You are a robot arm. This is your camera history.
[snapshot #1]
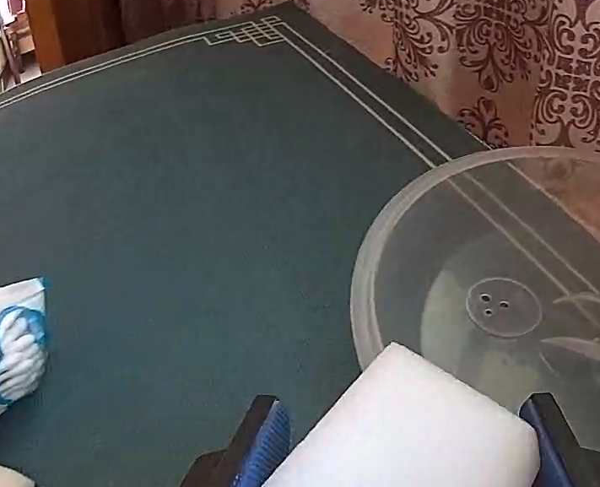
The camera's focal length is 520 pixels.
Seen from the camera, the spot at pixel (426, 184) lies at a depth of 25 cm.
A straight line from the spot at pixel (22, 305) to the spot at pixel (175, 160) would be 17 cm long.
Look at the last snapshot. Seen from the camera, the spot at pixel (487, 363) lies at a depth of 21 cm.
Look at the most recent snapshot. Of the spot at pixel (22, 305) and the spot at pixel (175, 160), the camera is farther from the spot at pixel (175, 160).
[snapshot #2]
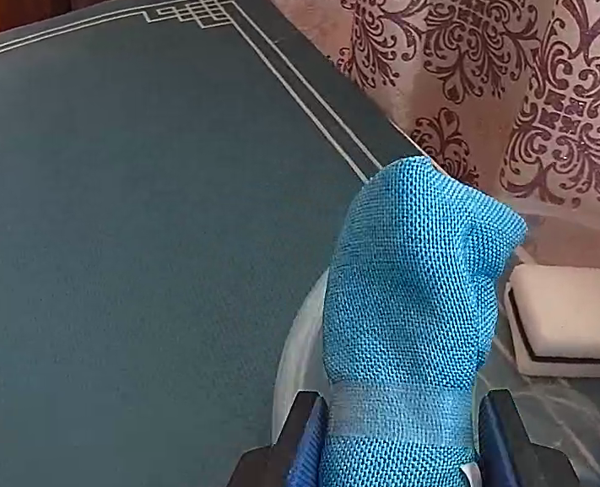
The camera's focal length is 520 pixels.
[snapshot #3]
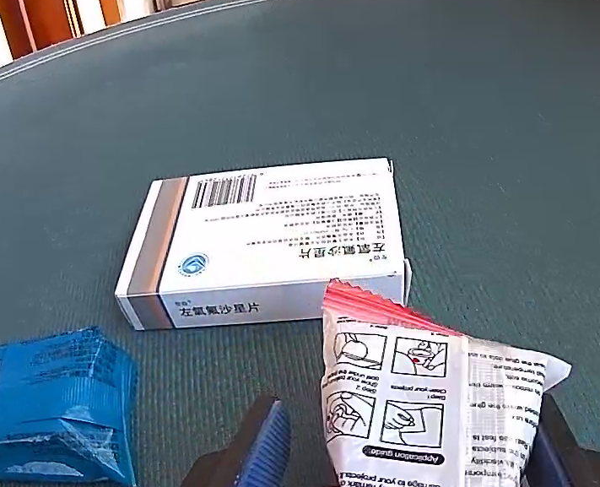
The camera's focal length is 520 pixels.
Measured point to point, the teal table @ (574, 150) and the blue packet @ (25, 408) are 26 cm apart.
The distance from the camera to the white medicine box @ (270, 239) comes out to 18 cm.
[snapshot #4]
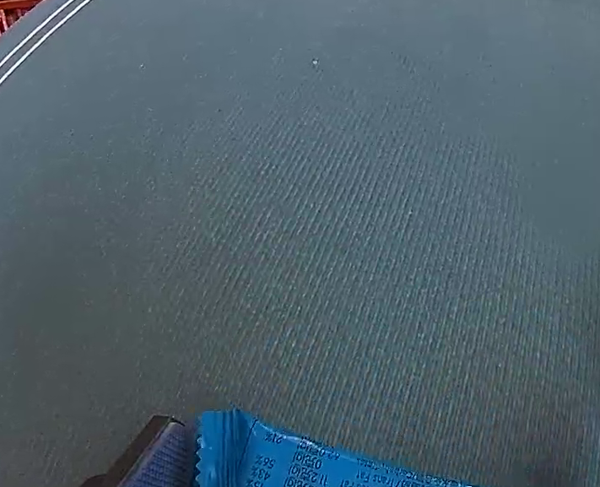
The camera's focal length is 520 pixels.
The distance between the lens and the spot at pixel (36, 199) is 18 cm.
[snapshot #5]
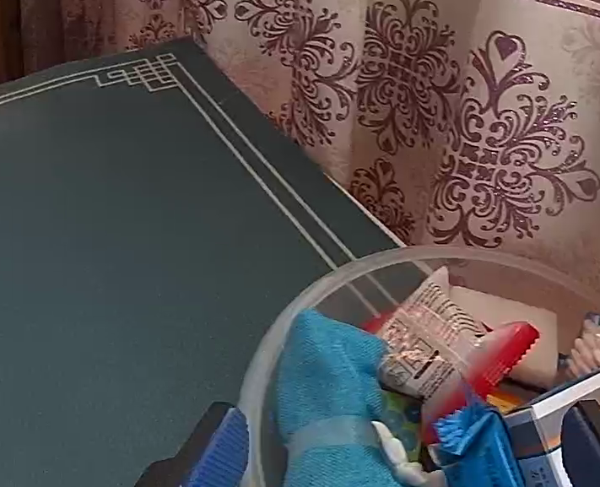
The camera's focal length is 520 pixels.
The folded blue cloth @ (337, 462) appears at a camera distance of 15 cm.
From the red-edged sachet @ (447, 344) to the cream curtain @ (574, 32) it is 16 cm.
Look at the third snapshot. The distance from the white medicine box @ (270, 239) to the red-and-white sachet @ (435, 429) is 10 cm.
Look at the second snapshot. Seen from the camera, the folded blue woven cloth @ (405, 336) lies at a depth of 11 cm.
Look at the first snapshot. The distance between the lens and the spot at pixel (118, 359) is 23 cm.
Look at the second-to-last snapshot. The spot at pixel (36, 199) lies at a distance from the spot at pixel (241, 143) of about 8 cm.
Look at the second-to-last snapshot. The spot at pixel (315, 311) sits 14 cm from the camera.
